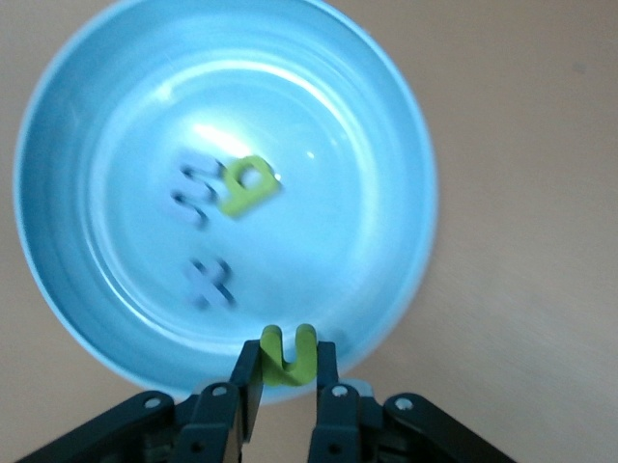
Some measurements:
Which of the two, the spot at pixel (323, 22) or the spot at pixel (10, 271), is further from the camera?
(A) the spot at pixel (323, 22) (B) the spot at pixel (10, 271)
(B) the spot at pixel (10, 271)
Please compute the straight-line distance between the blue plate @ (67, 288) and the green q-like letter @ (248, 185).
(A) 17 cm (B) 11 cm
(B) 11 cm
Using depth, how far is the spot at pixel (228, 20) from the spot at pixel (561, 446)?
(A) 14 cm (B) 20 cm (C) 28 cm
(C) 28 cm
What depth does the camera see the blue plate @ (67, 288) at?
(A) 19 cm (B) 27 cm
(A) 19 cm
